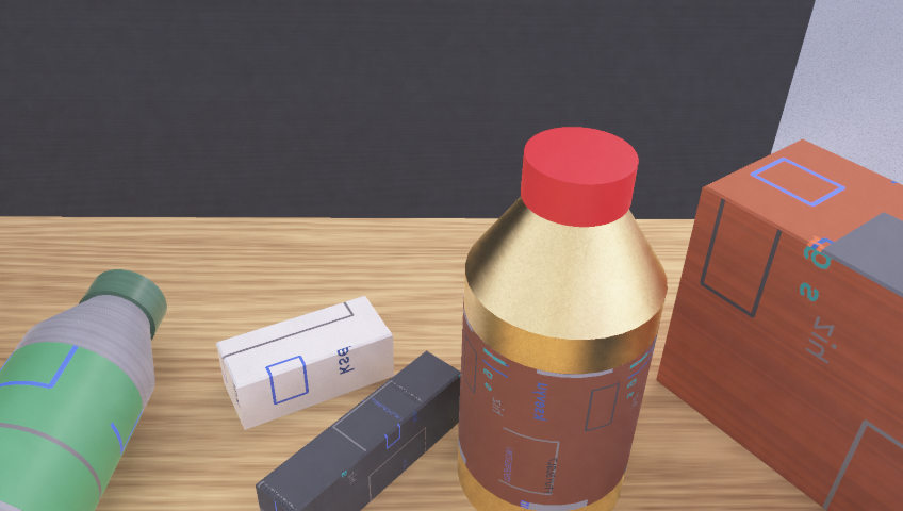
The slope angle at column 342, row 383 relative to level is 90°.
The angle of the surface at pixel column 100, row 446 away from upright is 17°.
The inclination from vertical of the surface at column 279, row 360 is 90°.
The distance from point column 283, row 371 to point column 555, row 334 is 12.1 centimetres.
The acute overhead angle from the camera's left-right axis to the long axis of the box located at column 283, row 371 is 28°.
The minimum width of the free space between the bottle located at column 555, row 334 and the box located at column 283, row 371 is 4.0 centimetres.
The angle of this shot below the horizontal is 37°.
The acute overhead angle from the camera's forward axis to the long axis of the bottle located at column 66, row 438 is 3°.
